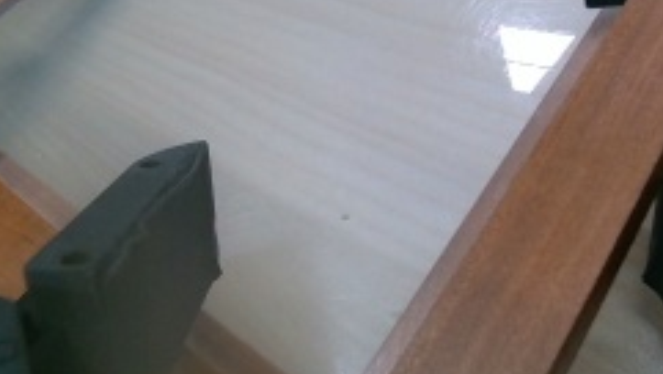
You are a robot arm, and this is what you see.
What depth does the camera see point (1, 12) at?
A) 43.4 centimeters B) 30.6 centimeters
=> B
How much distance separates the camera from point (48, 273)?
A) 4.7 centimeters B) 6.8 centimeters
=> B
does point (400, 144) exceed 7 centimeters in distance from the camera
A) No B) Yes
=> B
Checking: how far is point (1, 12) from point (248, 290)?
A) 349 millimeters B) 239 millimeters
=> B
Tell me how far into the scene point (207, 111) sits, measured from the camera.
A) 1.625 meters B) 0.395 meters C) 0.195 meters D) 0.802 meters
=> C
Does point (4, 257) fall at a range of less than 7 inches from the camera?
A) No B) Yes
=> B
